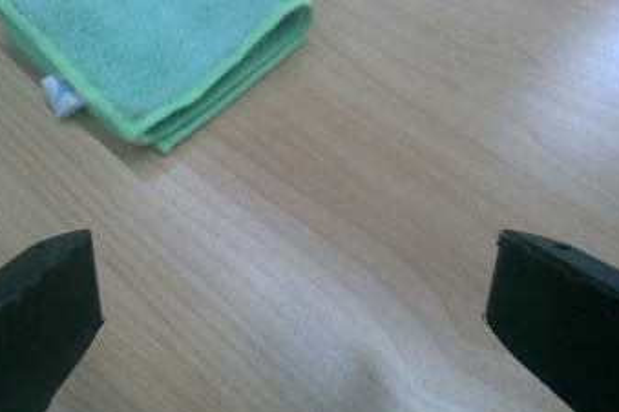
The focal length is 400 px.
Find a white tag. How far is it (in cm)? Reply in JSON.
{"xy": [64, 99], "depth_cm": 18.7}
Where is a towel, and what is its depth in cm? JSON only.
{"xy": [159, 59], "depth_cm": 19.7}
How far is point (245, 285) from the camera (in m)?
0.15
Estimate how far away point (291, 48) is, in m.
0.21
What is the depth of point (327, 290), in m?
0.15
